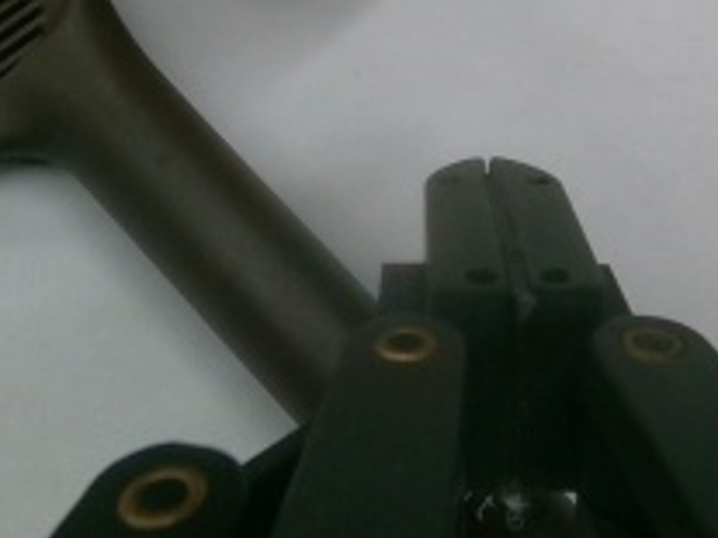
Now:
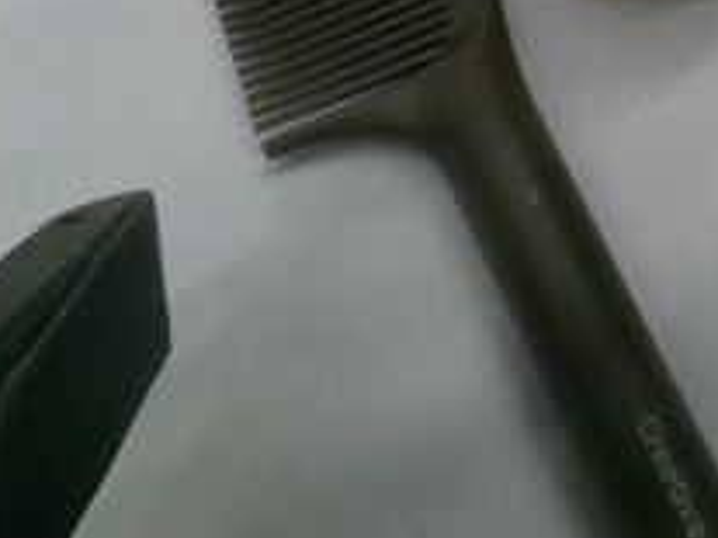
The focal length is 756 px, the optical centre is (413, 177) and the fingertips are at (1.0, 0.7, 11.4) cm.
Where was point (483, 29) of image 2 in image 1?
[77, 3]
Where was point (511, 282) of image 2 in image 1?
[175, 262]
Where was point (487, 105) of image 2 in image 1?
[97, 83]
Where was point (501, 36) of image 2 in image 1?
[102, 8]
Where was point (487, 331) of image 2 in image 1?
[172, 333]
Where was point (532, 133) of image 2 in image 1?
[161, 99]
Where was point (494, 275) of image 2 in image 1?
[157, 264]
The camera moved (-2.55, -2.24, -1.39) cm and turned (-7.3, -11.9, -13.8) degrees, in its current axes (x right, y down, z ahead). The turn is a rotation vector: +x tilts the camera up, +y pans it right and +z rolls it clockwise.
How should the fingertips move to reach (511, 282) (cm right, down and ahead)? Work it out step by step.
Same point in image 1: (175, 262)
Lens distortion: small
Without the rotation = (175, 262) rotated by (7.3, 11.9, 13.8) degrees = (337, 126)
Disparity in x = 337 − 511 = -174 px
Pixels from centre = 337 − 413 = -76 px
Depth = (focal length × move right − pixels from centre × move ahead) ÷ disparity = (756 × (-2.55) − (-76) × (-1.39)) ÷ (-174) = (-1927.8 − 105.64) ÷ (-174) = -2033.44 ÷ (-174) = 11.7 cm
Right of the camera = (x − centre x) × depth ÷ focal length = (511 − 413) × 11.7 ÷ 756 = 1.5 cm
Down from the camera = (y − centre y) × depth ÷ focal length = (282 − 177) × 11.7 ÷ 756 = 1.6 cm
From the fingertips = (right, down, depth) − fingertips = (1.5, 1.6, 11.7) − (1.0, 0.7, 11.4) = (0.5, 0.9, 0.3) cm
Would closing now pinch that exact spot? yes
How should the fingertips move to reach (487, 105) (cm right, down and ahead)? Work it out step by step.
Same point in image 1: (97, 83)
Lens distortion: small
Without the rotation = (97, 83) rotated by (7.3, 11.9, 13.8) degrees = (303, -61)
Disparity in x = 303 − 487 = -184 px
Pixels from centre = 303 − 413 = -110 px
Depth = (focal length × move right − pixels from centre × move ahead) ÷ disparity = (756 × (-2.55) − (-110) × (-1.39)) ÷ (-184) = (-1927.8 − 152.9) ÷ (-184) = -2080.7 ÷ (-184) = 11.3 cm
Right of the camera = (x − centre x) × depth ÷ focal length = (487 − 413) × 11.3 ÷ 756 = 1.1 cm
Down from the camera = (y − centre y) × depth ÷ focal length = (105 − 177) × 11.3 ÷ 756 = -1.1 cm
From the fingertips = (right, down, depth) − fingertips = (1.1, -1.1, 11.3) − (1.0, 0.7, 11.4) = (0.1, -1.8, -0.1) cm
Would closing now pinch that exact spot? maybe
